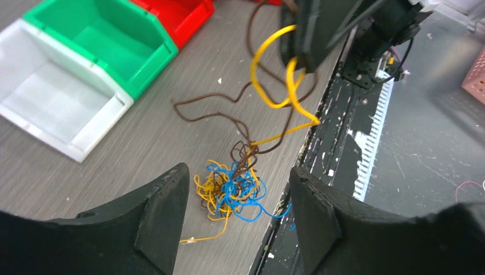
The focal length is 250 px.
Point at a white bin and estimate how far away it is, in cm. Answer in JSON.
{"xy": [64, 101], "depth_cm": 39.7}
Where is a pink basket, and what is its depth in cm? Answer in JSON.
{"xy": [473, 82], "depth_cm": 55.4}
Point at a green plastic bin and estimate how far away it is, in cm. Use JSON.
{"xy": [108, 30], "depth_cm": 45.3}
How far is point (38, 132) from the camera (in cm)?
30.6
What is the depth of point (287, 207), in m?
0.411
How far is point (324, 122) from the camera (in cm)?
47.9
